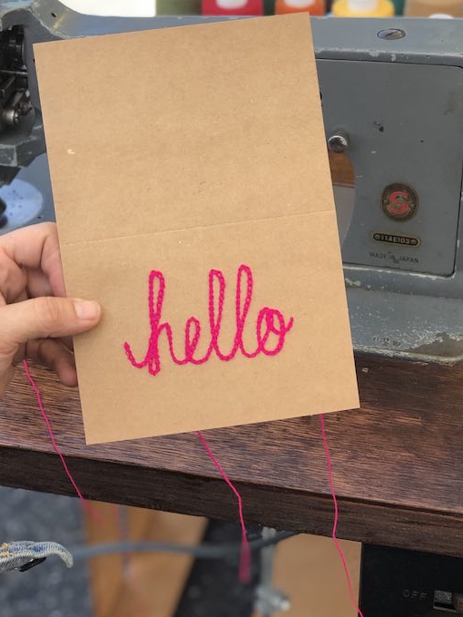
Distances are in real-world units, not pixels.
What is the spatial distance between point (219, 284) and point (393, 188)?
1.08 feet

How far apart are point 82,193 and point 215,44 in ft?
0.52

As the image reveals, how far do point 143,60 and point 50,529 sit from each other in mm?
1604

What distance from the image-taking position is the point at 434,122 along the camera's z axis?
1.13 metres

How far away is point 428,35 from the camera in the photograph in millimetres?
1115

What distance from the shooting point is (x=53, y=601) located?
2237 millimetres

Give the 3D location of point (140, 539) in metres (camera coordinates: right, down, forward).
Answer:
(-0.17, 0.44, 2.19)

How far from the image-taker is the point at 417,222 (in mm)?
1204

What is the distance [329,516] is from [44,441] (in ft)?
0.92

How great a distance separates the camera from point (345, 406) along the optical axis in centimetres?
94

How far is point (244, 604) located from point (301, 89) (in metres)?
1.50

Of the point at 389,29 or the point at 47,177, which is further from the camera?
the point at 47,177

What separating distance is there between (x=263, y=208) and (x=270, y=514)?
1.04ft

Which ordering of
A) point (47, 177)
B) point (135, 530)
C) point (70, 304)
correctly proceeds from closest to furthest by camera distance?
point (70, 304), point (47, 177), point (135, 530)

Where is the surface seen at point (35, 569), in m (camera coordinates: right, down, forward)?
(-0.39, 0.52, 2.29)

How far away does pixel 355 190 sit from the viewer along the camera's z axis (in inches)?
47.3

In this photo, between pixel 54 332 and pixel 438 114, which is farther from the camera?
pixel 438 114

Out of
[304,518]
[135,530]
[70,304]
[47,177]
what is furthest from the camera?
[135,530]

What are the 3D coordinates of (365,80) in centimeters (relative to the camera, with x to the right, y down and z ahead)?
(13, -22, 112)

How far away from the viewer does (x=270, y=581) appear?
1.77m

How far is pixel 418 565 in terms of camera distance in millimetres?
1073

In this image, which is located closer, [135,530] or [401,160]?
[401,160]

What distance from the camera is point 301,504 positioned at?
106 cm
